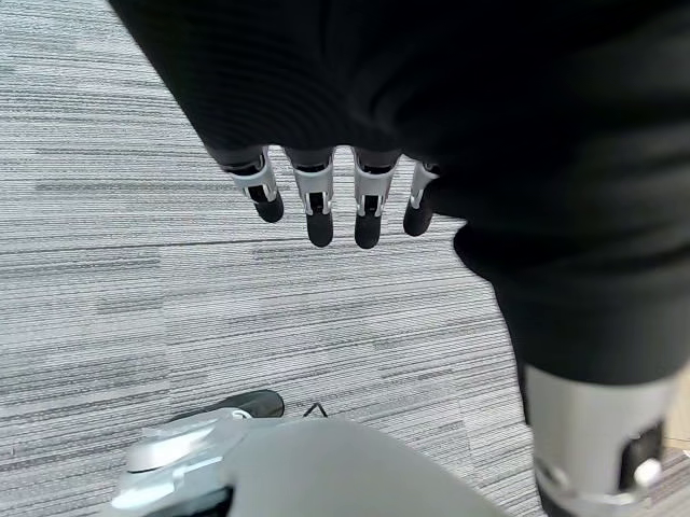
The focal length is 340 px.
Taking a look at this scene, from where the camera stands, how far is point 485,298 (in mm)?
688

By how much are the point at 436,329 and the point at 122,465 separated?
0.535 metres

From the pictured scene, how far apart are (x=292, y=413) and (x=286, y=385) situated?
0.045m

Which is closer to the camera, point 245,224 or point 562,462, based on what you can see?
point 562,462

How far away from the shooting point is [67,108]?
0.523m

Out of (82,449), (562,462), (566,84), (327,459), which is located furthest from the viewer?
(82,449)

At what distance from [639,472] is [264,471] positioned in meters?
0.111

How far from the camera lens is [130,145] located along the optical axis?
1.784 ft

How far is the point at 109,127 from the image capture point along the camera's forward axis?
0.540 meters

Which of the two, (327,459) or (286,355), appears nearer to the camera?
(327,459)

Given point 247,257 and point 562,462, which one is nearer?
point 562,462

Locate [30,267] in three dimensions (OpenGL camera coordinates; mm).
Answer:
(-460, 15, -481)

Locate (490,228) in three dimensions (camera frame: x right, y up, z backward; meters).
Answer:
(0.024, 0.008, -0.058)

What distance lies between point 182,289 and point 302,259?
192 mm

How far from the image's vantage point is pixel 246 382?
0.532m

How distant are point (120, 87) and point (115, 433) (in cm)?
53.8

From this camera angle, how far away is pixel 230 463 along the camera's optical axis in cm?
14.0

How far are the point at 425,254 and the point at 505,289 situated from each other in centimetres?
60.4

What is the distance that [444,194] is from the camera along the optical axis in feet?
0.201

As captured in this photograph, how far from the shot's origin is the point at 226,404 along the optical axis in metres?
0.514

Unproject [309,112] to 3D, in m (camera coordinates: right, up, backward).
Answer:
(-0.009, 0.036, -0.073)

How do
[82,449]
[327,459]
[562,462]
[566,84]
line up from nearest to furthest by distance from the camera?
[566,84] → [562,462] → [327,459] → [82,449]

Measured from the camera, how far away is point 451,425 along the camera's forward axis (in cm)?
61.8
